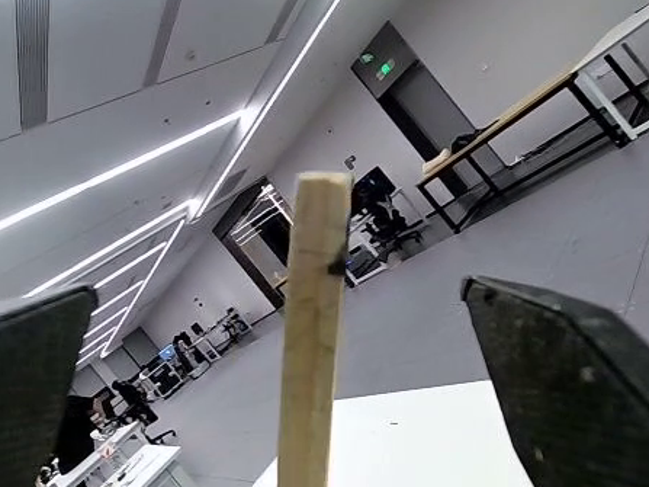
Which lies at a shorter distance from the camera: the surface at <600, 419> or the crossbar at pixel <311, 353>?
The surface at <600, 419>
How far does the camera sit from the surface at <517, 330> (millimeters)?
~81 mm
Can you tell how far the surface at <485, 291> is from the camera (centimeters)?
~9.3 cm
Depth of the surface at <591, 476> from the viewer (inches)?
~2.5 in
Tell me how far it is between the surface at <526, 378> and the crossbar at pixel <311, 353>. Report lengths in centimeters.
~3.8 cm
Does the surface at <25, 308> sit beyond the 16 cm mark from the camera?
No
